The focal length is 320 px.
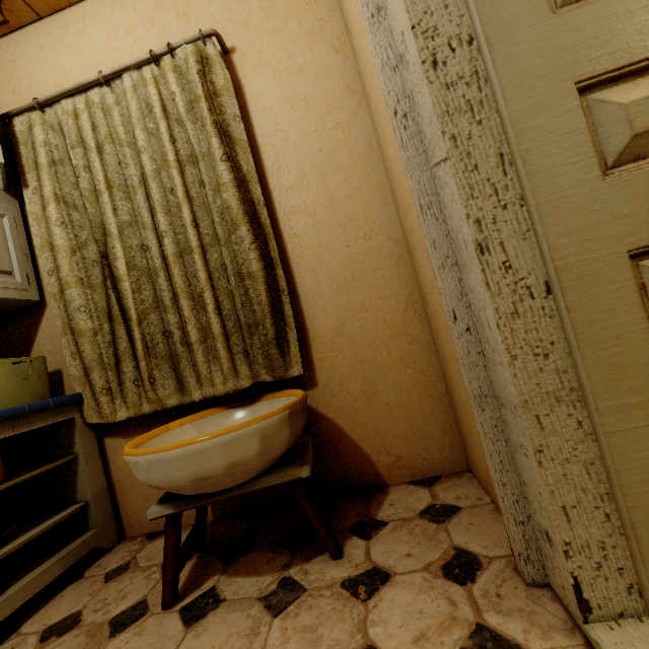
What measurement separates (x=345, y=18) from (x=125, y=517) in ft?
9.18

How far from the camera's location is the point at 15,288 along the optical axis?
1666 mm

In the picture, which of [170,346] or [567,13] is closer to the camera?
[567,13]

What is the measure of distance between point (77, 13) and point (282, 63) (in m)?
1.25

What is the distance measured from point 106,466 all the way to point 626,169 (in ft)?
7.79

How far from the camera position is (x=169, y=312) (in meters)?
1.66

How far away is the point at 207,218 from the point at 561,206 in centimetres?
146

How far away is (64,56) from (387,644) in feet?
9.80

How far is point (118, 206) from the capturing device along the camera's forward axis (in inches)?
63.2

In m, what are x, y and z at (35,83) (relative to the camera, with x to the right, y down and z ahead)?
(-1.64, -1.37, 1.85)

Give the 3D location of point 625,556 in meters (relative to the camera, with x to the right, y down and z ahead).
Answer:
(0.63, 0.48, 0.68)

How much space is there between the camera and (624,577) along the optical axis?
677 millimetres

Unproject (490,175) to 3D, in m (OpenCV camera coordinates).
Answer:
(0.37, -0.33, 0.72)

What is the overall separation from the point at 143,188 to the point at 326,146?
38.2 inches

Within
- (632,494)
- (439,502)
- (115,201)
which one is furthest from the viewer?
(115,201)

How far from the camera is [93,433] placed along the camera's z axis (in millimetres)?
1712

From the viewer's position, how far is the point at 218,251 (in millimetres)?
1612

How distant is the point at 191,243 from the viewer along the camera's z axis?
1.59 metres

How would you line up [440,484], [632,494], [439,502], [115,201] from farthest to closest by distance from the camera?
[115,201], [440,484], [439,502], [632,494]

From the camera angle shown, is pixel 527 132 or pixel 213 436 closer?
pixel 527 132

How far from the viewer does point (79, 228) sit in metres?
1.73

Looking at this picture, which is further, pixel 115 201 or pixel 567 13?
pixel 115 201

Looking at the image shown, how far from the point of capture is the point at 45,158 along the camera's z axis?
1.71m
